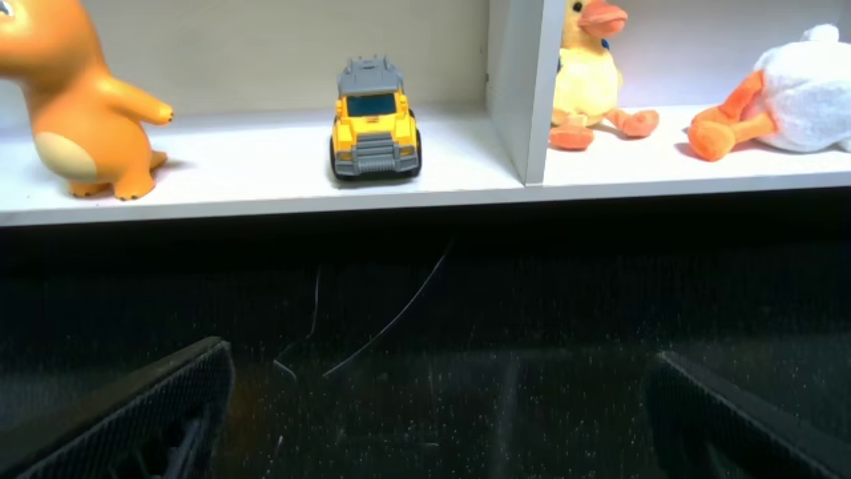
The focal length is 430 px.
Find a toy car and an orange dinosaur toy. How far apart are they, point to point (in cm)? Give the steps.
Toy car: at (376, 145), depth ~ 27.5 cm
Orange dinosaur toy: at (89, 111), depth ~ 26.5 cm
Offset across the image ~ 17.9 cm
Depth offset = 27.5 - 26.5 = 1.0 cm
Straight-line distance = sqrt(offset across the image**2 + depth offset**2) = sqrt(17.9**2 + 1.0**2) = 17.9 cm
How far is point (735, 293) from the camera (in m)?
0.328
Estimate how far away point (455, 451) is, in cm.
23.6
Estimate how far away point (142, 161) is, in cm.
29.4
